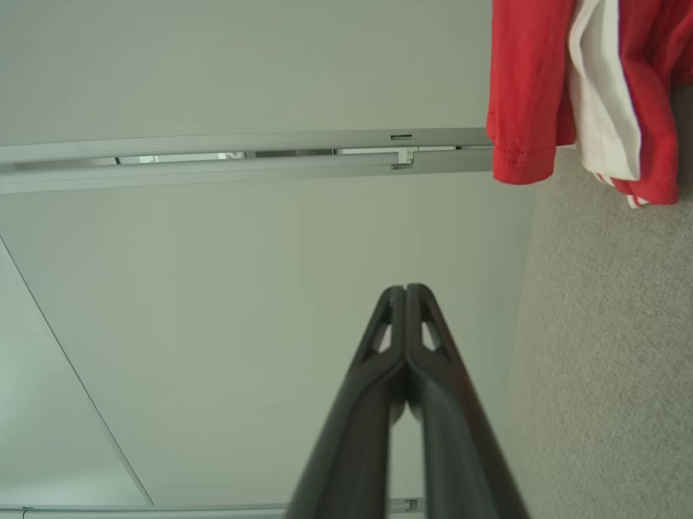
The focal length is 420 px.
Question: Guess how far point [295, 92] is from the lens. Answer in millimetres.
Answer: 624 millimetres

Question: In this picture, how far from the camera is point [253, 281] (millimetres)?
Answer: 780 millimetres

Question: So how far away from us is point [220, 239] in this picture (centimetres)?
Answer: 74.5 centimetres

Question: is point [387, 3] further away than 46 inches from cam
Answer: no

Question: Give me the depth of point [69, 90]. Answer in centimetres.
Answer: 62.2 centimetres

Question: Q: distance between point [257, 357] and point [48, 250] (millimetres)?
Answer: 404 millimetres

